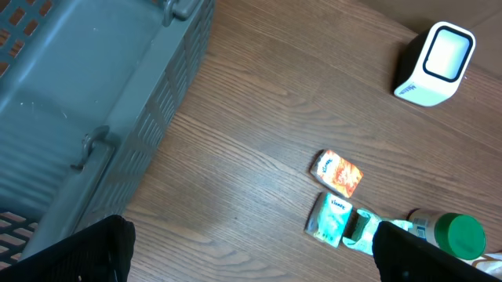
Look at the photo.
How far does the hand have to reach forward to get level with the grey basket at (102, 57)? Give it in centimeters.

34

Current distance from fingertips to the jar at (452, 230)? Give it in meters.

0.42

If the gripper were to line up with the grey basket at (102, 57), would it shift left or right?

left

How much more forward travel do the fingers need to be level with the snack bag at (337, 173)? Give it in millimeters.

286

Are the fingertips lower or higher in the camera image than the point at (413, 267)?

higher

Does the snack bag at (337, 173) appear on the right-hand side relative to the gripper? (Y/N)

Y

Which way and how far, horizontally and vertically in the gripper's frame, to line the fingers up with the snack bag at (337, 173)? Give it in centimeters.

14 to the right / 16 down

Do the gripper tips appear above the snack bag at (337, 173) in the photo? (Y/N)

N

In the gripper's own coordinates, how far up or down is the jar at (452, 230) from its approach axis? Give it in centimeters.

21 down

